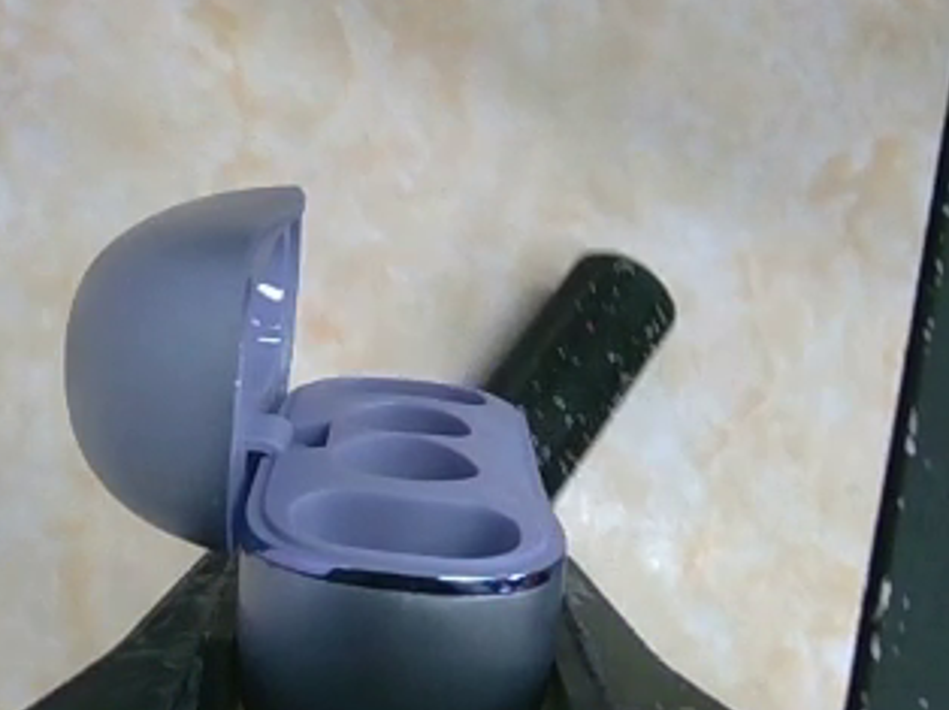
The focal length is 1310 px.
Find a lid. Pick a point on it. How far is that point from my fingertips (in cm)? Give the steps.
Where the fingertips would meet: at (389, 587), depth ≈ 14.9 cm
Lid: at (185, 297), depth ≈ 10.7 cm
Ahead = object depth − fingertip depth = 10.7 − 14.9 = -4.2 cm
Right of the fingertips ≈ -1.7 cm
Down from the fingertips ≈ -2.9 cm
Straight-line distance = √(ahead² + right² + down²) = √((-4.2)² + (-1.7)² + (-2.9)²) = 5.4 cm
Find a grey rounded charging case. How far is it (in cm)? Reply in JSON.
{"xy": [355, 478], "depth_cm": 11.0}
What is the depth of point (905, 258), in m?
0.497
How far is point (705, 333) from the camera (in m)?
0.463
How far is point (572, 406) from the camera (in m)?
0.407
